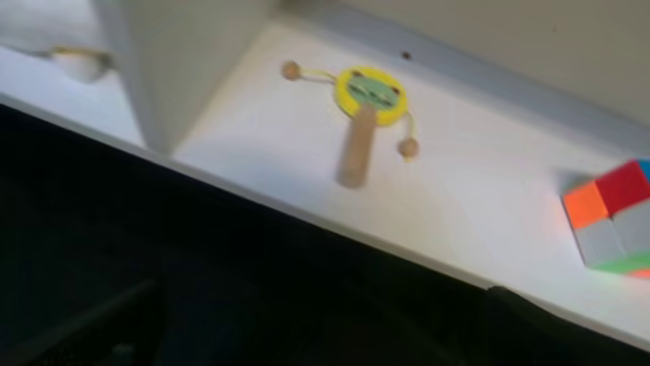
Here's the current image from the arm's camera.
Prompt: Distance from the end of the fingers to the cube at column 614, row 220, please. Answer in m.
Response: 0.189 metres, roughly.

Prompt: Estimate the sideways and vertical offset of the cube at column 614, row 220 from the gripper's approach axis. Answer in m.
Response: Shift 0.165 metres right and 0.033 metres down.

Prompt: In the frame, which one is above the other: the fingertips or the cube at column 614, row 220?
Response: The cube at column 614, row 220 appears above the fingertips in the frame.

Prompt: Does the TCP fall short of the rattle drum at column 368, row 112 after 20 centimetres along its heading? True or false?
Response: False.

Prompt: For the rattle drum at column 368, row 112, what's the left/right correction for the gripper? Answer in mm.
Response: Roughly 26 millimetres right.

